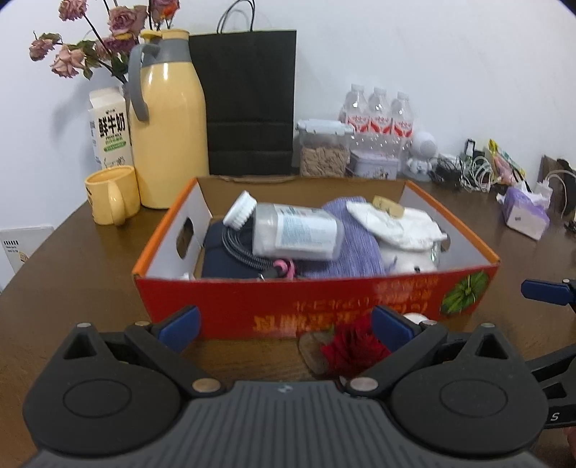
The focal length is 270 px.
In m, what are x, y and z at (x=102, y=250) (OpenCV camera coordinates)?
(-0.263, 0.014, 0.319)

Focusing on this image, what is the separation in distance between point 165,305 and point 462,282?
249mm

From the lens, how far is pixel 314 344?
20.8 cm

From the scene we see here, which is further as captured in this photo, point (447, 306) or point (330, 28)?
point (330, 28)

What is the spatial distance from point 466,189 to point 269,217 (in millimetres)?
660

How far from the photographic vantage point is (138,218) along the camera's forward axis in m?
0.399

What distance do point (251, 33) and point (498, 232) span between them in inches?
24.80

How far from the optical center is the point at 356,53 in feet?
1.731

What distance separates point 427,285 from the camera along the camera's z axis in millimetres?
197

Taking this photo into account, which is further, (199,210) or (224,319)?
(199,210)

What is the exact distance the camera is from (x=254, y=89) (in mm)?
471

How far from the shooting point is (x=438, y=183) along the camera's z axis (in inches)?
25.11

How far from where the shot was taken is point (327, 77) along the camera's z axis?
1.840 feet

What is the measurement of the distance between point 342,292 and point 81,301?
275 mm

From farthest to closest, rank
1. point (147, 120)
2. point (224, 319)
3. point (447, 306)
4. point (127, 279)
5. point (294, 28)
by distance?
point (294, 28) → point (147, 120) → point (127, 279) → point (447, 306) → point (224, 319)

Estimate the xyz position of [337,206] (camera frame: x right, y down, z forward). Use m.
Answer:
(0.058, -0.038, 0.299)

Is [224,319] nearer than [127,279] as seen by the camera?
Yes

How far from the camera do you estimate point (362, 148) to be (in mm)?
608

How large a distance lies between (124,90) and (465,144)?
36.29 inches

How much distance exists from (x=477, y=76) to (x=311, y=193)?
71.0 cm

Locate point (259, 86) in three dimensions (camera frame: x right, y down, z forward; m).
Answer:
(-0.053, -0.304, 0.468)

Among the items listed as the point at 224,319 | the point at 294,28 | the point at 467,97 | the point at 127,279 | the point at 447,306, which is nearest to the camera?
the point at 224,319

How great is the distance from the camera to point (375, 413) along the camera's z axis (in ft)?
0.156
